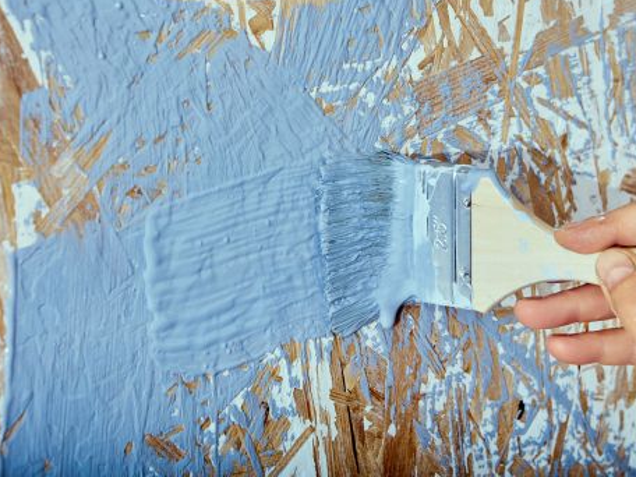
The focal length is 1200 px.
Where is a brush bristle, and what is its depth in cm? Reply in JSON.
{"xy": [356, 235], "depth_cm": 52.8}
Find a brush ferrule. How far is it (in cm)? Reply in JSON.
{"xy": [445, 232], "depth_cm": 51.9}
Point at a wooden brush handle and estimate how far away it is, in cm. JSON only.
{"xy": [544, 260], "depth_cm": 49.9}
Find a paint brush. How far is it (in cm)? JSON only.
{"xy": [470, 246], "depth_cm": 51.4}
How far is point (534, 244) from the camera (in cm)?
50.2
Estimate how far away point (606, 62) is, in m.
0.585
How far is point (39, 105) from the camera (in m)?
0.488
